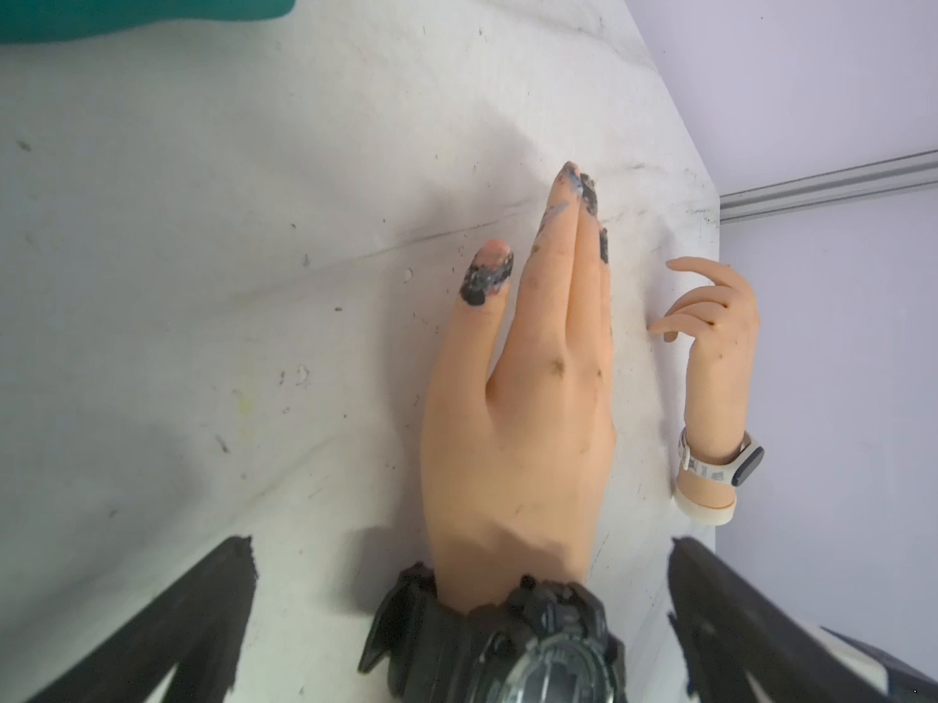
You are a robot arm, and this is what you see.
**What's the hand-relative offset to the watch?
1: right: 16mm, down: 39mm and forward: 3mm
2: right: 16mm, up: 39mm and forward: 3mm**
1

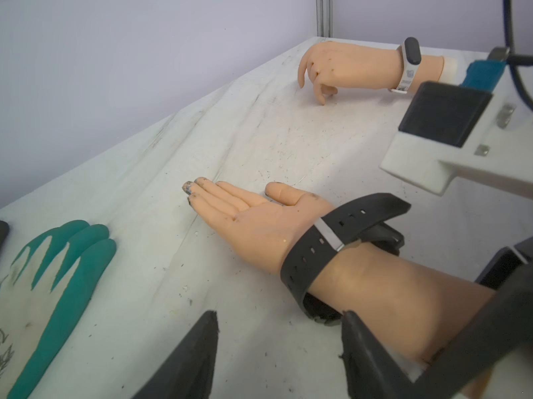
**What's the hand-relative offset to the watch at <326, 241>?
1: left: 25mm, up: 10mm and forward: 39mm
2: right: 25mm, up: 10mm and forward: 39mm**
2

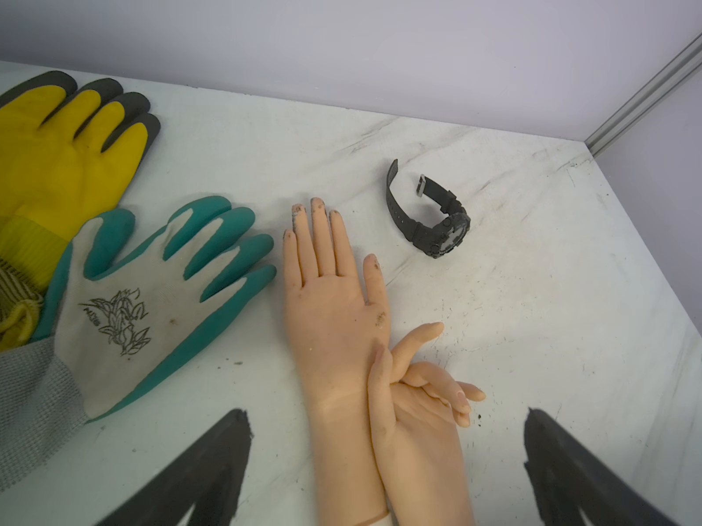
**What's the hand-relative offset to the yellow glove at <44, 149>?
1: right: 264mm, up: 56mm and forward: 173mm
2: left: 264mm, down: 56mm and forward: 173mm
3: right: 264mm, down: 56mm and forward: 173mm
4: left: 264mm, up: 56mm and forward: 173mm**
4

